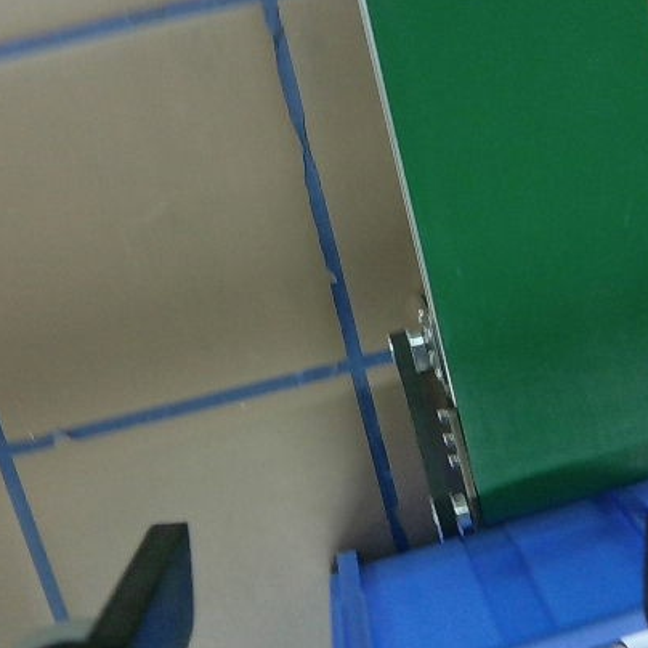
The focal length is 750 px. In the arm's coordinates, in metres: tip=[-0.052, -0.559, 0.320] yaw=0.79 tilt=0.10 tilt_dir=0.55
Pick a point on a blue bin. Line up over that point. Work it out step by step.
Blue bin: at (549, 579)
Where the gripper would land: (333, 296)
Gap right in the image ≈ 0.119 m
Gap up in the image ≈ -0.162 m
Image right, in the arm's axes = (cos(yaw), sin(yaw)) = (cos(0.79), sin(0.79)) = (0.704, 0.710)
Image up, in the arm's axes = (-sin(yaw), cos(yaw)) = (-0.710, 0.704)
Move = gap right × image right + gap up × image up = 0.119 × (0.704, 0.710) + (-0.162) × (-0.710, 0.704) = (0.199, -0.030) m
Goal = tip + move = (-0.052, -0.559) + (0.199, -0.030) = (0.147, -0.589) m
Distance to move = √(0.199² + (-0.030)²) = 0.201 m
Lined up to begin with (within 0.02 m)? 0.201 ≥ 0.02, so no
